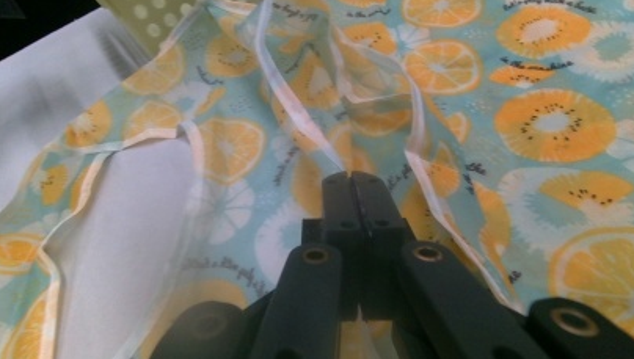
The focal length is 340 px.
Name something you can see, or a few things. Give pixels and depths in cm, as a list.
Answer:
- fabric (554, 124): 15.7 cm

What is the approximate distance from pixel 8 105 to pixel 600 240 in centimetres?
48.1

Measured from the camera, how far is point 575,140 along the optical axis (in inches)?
5.95

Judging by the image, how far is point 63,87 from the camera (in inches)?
13.09

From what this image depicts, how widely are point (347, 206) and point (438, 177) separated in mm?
70

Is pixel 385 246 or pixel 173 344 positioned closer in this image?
pixel 173 344

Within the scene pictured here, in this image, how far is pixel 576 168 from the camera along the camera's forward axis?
0.143m

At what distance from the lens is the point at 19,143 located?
296 millimetres

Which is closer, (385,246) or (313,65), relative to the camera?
(385,246)

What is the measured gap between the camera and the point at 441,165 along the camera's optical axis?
149mm

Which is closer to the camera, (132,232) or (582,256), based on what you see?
(582,256)

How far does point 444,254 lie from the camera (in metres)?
0.069

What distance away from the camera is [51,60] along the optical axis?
1.240 feet

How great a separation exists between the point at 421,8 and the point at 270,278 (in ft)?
0.665

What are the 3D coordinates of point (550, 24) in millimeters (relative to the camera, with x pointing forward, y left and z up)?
(193, -134, 89)

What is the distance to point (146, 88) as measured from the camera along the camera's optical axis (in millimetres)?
246

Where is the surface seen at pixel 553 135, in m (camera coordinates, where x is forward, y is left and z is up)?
(0.155, -0.109, 0.020)

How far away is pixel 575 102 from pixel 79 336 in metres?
0.268
